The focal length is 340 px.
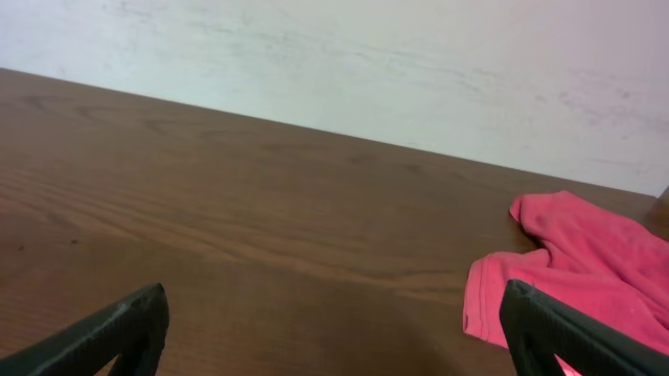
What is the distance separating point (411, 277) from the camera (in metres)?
0.340

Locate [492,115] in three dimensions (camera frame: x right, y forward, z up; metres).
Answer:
(0.270, 0.565, 0.119)

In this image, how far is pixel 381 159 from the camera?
0.553 metres

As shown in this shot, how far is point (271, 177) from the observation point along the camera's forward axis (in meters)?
0.454

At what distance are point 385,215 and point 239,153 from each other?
23.0 centimetres

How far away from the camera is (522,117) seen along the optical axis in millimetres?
562

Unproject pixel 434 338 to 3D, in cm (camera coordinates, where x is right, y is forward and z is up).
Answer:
(8.6, 28.3, -12.8)

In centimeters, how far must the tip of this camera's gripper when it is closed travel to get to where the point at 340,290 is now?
22.4

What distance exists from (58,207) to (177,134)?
20.5cm

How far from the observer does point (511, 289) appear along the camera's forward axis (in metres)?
0.092

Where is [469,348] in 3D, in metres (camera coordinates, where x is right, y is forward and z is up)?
(0.115, 0.281, -0.135)

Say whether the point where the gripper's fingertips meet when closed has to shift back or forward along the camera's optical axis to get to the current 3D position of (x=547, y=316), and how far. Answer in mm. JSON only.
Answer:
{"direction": "back", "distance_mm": 19}

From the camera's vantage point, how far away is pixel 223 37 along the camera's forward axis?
55.0 centimetres

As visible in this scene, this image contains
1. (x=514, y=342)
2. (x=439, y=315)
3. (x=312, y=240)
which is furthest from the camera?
(x=312, y=240)

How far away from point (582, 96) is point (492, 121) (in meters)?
0.136

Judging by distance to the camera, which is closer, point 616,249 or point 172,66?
point 616,249

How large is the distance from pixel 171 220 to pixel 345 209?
0.196 metres

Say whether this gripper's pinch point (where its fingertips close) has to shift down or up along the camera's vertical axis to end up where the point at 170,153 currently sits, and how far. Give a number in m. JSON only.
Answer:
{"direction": "up", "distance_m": 0.081}

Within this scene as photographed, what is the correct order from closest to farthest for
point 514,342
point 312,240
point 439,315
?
point 514,342 → point 439,315 → point 312,240

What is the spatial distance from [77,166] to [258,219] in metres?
0.235

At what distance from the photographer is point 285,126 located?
603 mm

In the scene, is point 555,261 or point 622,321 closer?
point 622,321

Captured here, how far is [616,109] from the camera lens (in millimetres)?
538

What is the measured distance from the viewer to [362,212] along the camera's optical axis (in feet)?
1.377

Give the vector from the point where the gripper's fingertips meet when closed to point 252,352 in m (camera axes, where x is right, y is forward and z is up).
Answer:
(-0.058, 0.154, -0.088)

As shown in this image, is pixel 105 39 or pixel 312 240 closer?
pixel 312 240

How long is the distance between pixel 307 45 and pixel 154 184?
1.036ft
